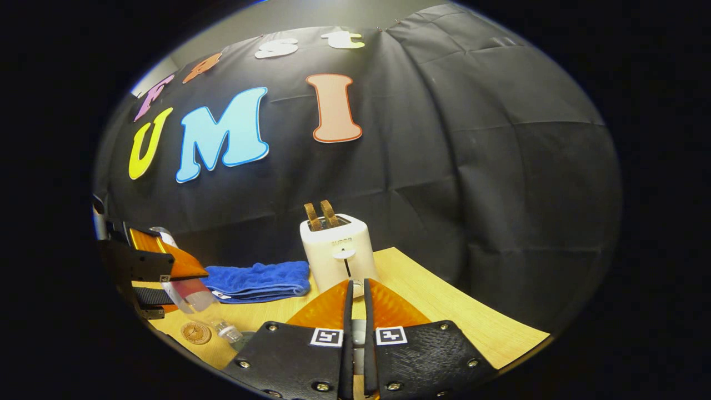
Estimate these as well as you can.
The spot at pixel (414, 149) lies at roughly 49 cm from the camera.
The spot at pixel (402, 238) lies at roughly 54 cm from the camera.
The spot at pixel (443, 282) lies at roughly 28 cm from the camera.
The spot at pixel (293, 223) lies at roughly 47 cm from the camera.
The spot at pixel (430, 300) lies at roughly 24 cm from the camera.
